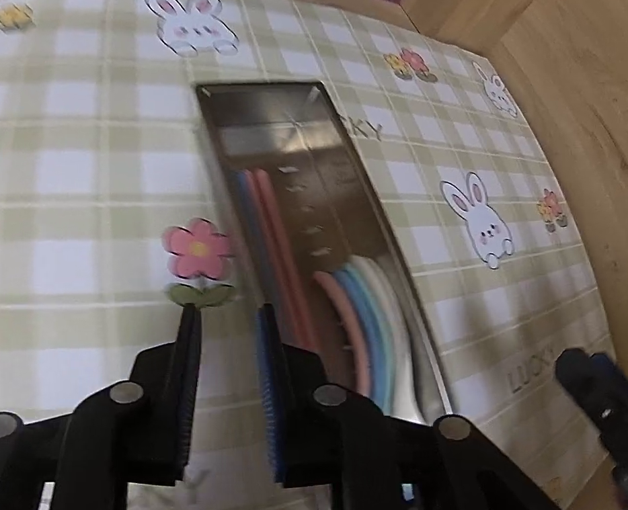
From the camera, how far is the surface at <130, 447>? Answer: ~65 millimeters
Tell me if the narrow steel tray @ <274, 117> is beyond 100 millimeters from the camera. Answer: Yes
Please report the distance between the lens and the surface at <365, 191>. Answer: ~255 millimeters
